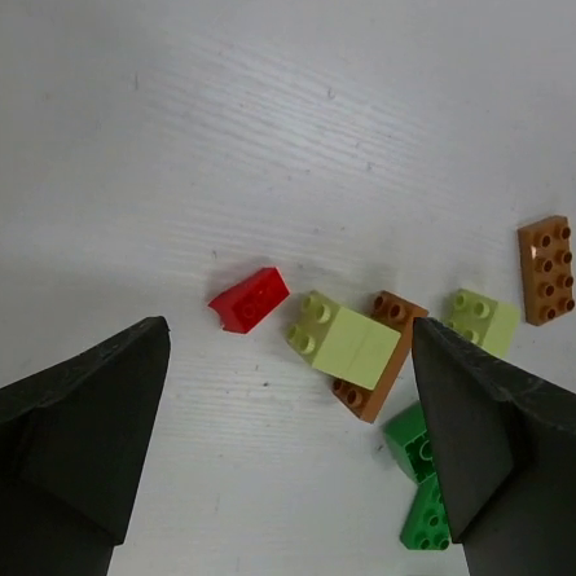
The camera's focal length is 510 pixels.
Would pushing the pale green brick at pixel (344, 343) to the right, as seen from the camera, move it toward the orange-brown brick at pixel (545, 238)? Answer: yes
An arm moving in from the image's right side grabs the first object it reaches horizontally. Which is it, the pale green brick at pixel (344, 343) or the small green curved brick at pixel (486, 320)? Answer: the small green curved brick
After a top-bottom mirror of this image, would the orange-brown brick at pixel (545, 238) sit in the left or right half? Answer: right
